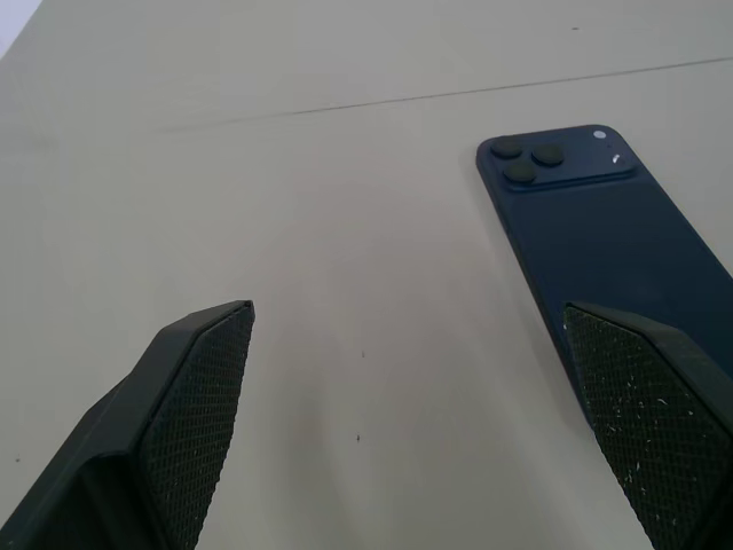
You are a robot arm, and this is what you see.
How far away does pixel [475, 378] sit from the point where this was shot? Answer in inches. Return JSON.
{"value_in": 6.2}
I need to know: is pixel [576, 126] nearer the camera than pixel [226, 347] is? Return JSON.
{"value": false}
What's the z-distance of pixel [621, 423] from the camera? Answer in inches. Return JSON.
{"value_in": 3.1}
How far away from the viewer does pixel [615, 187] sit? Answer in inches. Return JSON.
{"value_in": 7.9}
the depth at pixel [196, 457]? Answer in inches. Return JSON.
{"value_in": 2.7}
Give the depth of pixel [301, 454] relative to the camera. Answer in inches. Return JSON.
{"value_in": 5.6}
